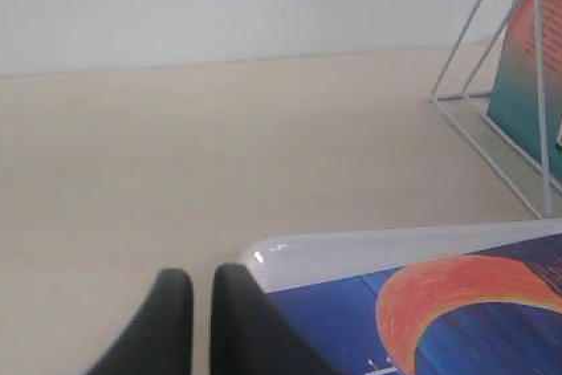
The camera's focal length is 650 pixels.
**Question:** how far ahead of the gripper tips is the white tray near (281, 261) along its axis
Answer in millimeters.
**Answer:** 265 mm

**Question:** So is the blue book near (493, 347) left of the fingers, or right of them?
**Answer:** right

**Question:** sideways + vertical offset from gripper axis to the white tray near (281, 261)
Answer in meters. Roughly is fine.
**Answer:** right: 0.05 m, then down: 0.13 m

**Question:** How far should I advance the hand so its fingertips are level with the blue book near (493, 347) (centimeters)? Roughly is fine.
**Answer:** 19 cm

